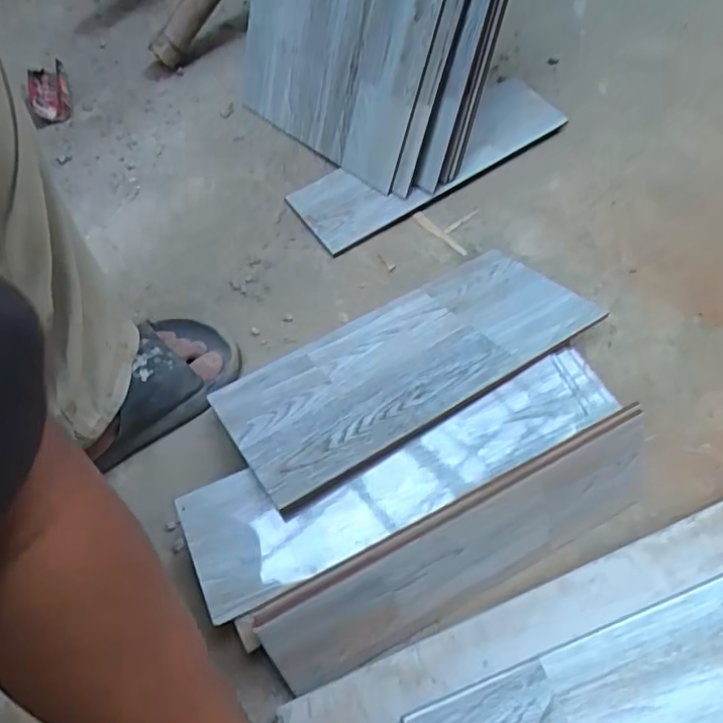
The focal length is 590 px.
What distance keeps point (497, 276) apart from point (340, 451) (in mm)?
314

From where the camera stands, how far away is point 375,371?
62.4 cm

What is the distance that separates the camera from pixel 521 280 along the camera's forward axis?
2.348 feet

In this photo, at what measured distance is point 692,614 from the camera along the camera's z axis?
50.1cm

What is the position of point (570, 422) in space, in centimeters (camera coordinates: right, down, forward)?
(20.7, 6.1, 58.9)

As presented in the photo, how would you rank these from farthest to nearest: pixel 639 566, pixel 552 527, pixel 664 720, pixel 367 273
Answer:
pixel 367 273
pixel 552 527
pixel 639 566
pixel 664 720

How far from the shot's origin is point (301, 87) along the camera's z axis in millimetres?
795

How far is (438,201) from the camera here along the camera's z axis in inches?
31.54

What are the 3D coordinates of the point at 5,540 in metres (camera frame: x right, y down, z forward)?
(-0.144, 0.073, 0.241)

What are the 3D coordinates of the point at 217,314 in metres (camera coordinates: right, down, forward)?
(-0.173, -0.056, 0.713)

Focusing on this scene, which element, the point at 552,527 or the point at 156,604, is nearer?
the point at 156,604

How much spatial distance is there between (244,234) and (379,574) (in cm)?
46.2

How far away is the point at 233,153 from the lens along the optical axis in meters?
0.815

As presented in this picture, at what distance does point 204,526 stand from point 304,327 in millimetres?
270

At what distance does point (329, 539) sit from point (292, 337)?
268mm

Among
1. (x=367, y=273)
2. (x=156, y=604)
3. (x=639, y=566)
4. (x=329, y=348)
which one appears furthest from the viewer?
(x=367, y=273)

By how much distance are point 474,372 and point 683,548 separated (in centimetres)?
24.4

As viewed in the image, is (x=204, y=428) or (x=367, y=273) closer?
(x=204, y=428)

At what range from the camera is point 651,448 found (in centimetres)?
65.5

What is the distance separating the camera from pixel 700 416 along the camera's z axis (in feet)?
2.234

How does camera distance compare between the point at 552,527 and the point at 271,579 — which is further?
the point at 552,527

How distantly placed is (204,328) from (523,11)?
765 millimetres

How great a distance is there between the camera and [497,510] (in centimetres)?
53.3
